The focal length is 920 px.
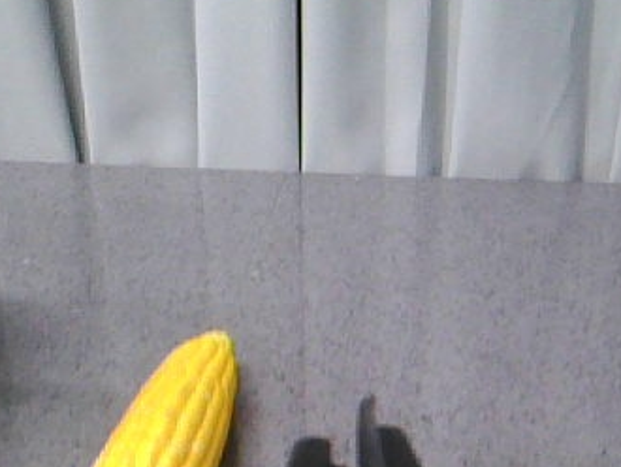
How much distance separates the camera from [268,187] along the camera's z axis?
783 millimetres

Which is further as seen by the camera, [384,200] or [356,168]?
[356,168]

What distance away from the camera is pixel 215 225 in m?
0.71

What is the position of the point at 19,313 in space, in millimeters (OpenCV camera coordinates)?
(-181, 50, 584)

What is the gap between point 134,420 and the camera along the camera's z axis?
39.6cm

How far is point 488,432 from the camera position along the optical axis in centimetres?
46.5

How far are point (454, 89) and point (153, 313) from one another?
33.7cm

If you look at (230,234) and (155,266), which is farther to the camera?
(230,234)

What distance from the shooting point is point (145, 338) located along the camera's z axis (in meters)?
0.55

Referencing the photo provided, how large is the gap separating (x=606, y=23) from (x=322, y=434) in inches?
17.50

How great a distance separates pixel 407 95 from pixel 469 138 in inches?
2.53

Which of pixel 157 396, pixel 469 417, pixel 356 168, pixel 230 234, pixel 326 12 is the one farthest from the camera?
pixel 356 168

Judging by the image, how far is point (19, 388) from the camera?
50.6 cm

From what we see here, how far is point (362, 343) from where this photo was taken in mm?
547

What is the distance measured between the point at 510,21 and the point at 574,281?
231 millimetres

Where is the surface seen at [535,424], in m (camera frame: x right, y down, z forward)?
(0.115, 0.098, 0.470)

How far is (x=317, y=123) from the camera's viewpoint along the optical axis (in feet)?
2.61

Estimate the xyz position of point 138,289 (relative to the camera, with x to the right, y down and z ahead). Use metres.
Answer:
(-0.113, 0.037, 0.614)

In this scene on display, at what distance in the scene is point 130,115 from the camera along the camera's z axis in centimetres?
81.7

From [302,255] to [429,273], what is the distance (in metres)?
0.09

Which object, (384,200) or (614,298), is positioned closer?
(614,298)

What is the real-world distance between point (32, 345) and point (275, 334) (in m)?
0.14

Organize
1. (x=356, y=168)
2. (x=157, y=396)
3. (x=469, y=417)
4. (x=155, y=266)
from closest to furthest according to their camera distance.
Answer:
(x=157, y=396)
(x=469, y=417)
(x=155, y=266)
(x=356, y=168)
